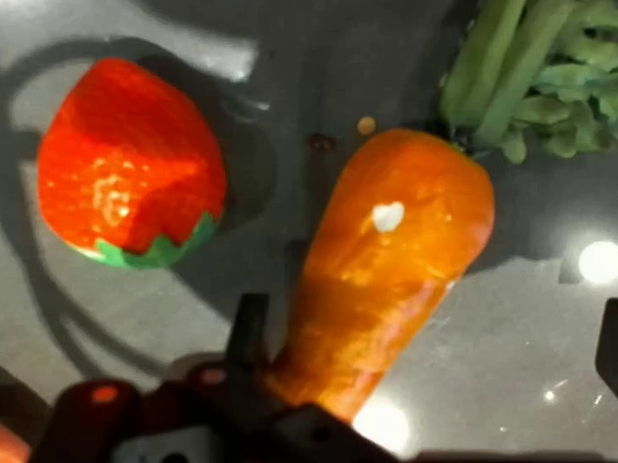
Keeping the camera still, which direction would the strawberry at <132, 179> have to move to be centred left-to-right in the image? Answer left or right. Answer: right
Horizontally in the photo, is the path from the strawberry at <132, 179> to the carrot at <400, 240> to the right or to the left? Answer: right
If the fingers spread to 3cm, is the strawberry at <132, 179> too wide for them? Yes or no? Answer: Yes
